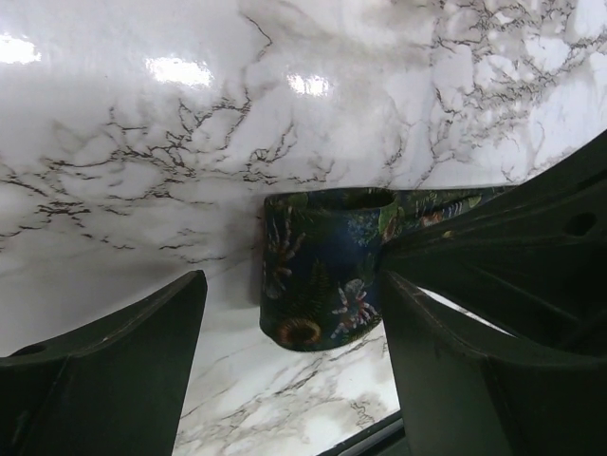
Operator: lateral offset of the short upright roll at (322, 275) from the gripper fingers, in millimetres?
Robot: Right by 13 mm.
